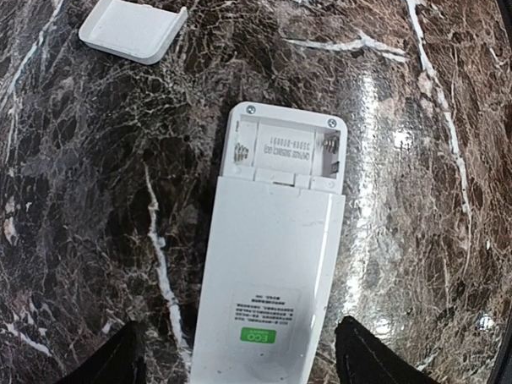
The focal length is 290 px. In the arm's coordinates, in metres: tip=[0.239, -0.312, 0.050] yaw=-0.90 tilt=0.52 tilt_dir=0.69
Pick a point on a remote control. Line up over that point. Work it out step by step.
Remote control: pixel (271, 265)
Where the gripper would land: (241, 316)
Error right in the image ≈ 0.012 m
Error up in the image ≈ 0.022 m
Image right, in the arm's axes = (cos(yaw), sin(yaw)) = (cos(-0.90), sin(-0.90)) = (0.622, -0.783)
Image up, in the arm's axes = (-sin(yaw), cos(yaw)) = (0.783, 0.622)
Move = error right · image right + error up · image up = 0.012 · (0.622, -0.783) + 0.022 · (0.783, 0.622) = (0.025, 0.004) m
New position = tip + move = (0.239, -0.312) + (0.025, 0.004) = (0.264, -0.308) m
Distance to move = √(0.025² + 0.004²) = 0.025 m
Lined up before moving (within 0.02 m)? 0.025 ≥ 0.02, so no
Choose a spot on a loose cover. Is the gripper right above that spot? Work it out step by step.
Loose cover: pixel (132, 30)
Where the gripper would land: (241, 316)
Error right in the image ≈ -0.058 m
Error up in the image ≈ 0.143 m
Image right, in the arm's axes = (cos(yaw), sin(yaw)) = (cos(-0.90), sin(-0.90)) = (0.622, -0.783)
Image up, in the arm's axes = (-sin(yaw), cos(yaw)) = (0.783, 0.622)
Move = error right · image right + error up · image up = -0.058 · (0.622, -0.783) + 0.143 · (0.783, 0.622) = (0.076, 0.134) m
New position = tip + move = (0.239, -0.312) + (0.076, 0.134) = (0.315, -0.178) m
Distance to move = √(0.076² + 0.134²) = 0.154 m
Lined up (within 0.02 m)? 0.154 ≥ 0.02, so no
